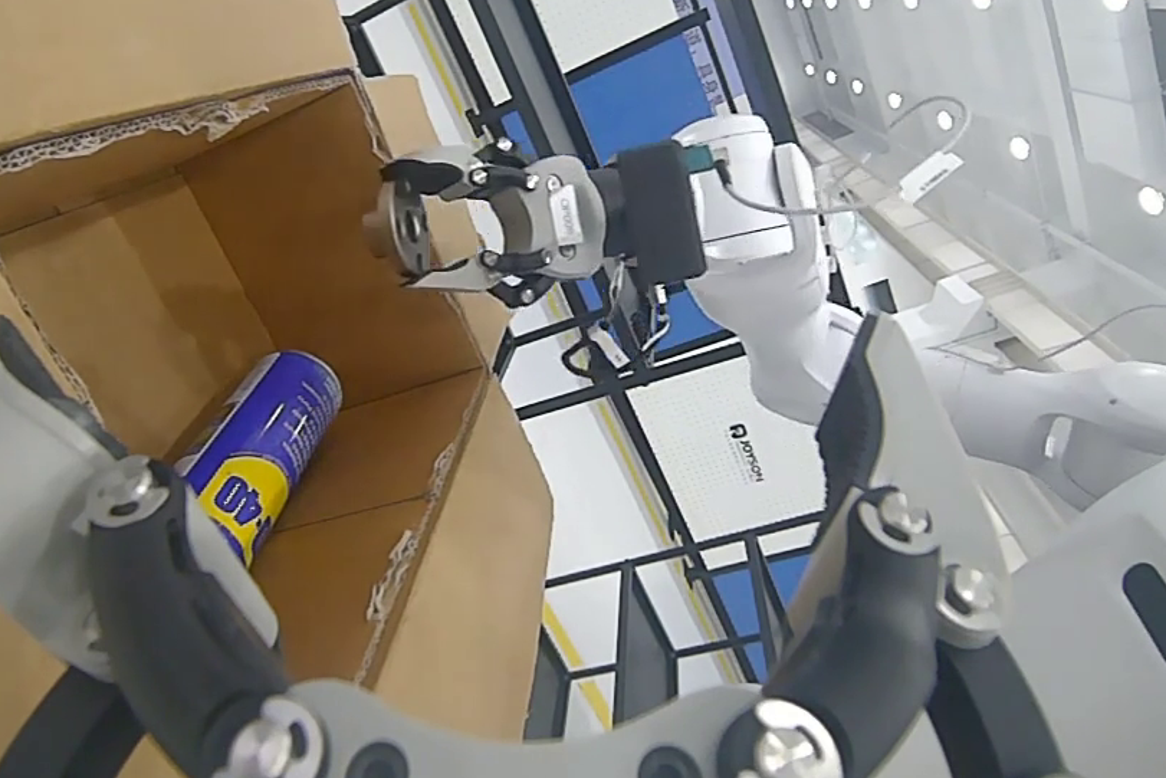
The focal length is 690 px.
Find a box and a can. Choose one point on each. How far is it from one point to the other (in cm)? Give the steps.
Box: pixel (104, 13), depth ≈ 23.4 cm
Can: pixel (245, 468), depth ≈ 36.8 cm
Gap in the image plane ≈ 19.2 cm
Depth gap = 36.8 - 23.4 = 13.4 cm
Straight-line distance = √(gap in the image plane² + depth gap²) = √(19.2² + 13.4²) = 23.4 cm
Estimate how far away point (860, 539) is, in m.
0.078
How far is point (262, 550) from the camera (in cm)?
37.6
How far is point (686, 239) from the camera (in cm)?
32.6
